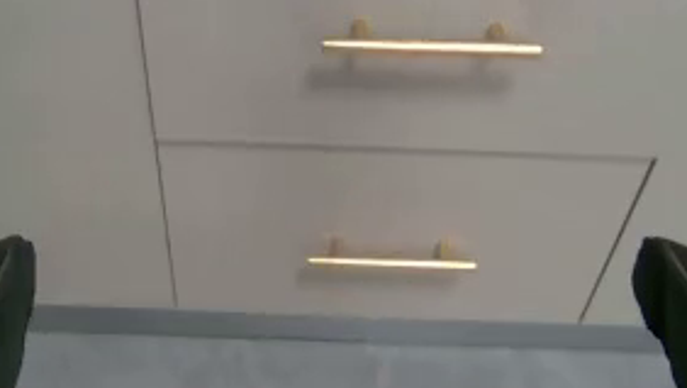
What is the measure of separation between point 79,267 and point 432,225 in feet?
1.133

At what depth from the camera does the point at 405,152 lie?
67.3 centimetres

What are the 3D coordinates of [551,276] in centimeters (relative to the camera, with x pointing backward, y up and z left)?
(-79.3, -8.2, -20.1)

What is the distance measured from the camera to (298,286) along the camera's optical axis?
79.5 centimetres

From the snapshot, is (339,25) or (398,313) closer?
(339,25)

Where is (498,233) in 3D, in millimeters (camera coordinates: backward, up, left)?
(-746, -37, -140)

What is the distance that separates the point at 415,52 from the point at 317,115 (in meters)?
0.099

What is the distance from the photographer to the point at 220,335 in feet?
2.753

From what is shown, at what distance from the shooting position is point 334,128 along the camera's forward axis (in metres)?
0.652

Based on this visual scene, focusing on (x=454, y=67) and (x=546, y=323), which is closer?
(x=454, y=67)

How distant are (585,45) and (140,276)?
45.5 cm

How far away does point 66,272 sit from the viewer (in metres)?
0.770

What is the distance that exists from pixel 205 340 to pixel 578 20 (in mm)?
479

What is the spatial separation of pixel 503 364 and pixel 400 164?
0.280 metres

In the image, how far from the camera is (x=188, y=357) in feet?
2.663

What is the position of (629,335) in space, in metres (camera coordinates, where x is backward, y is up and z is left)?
(-0.874, -0.154, -0.307)

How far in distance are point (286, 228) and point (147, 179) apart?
13.4 centimetres

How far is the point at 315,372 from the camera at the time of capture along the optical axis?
81.1cm

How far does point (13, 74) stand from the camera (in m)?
0.606

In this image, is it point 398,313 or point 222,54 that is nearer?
point 222,54

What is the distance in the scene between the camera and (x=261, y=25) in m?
0.584
